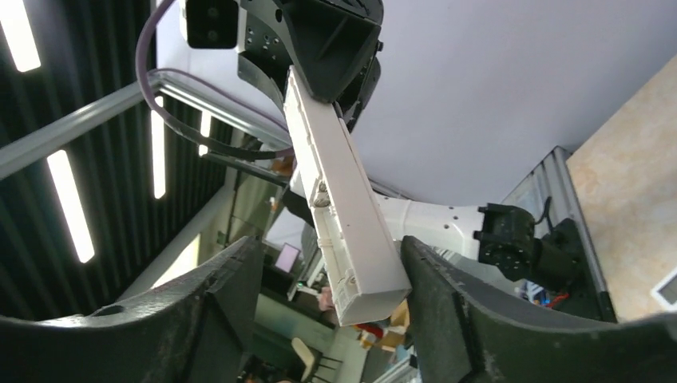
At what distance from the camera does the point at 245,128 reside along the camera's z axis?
883mm

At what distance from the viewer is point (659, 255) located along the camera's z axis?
0.384 m

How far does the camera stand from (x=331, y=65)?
20.8 centimetres

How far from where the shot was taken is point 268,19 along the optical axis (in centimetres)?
23.1

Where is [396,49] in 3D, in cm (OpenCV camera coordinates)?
(11.4, -28.5, 68.0)

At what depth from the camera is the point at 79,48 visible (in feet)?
6.707

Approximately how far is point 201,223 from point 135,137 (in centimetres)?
133.7

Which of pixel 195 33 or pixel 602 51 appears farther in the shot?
pixel 602 51

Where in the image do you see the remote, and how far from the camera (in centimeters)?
(343, 207), 14.4 centimeters

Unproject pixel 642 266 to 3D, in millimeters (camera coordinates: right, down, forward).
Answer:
(355, 84, 398)

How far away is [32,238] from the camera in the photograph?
2.316 metres

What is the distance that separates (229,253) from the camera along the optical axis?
11.6 cm

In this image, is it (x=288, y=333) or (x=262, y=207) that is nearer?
(x=288, y=333)

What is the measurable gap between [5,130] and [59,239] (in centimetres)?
98.7

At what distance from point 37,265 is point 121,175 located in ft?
2.767

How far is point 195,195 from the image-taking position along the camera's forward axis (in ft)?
13.036

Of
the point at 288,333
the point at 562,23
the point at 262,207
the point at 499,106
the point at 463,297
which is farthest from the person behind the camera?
the point at 262,207

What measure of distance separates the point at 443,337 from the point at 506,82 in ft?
2.240
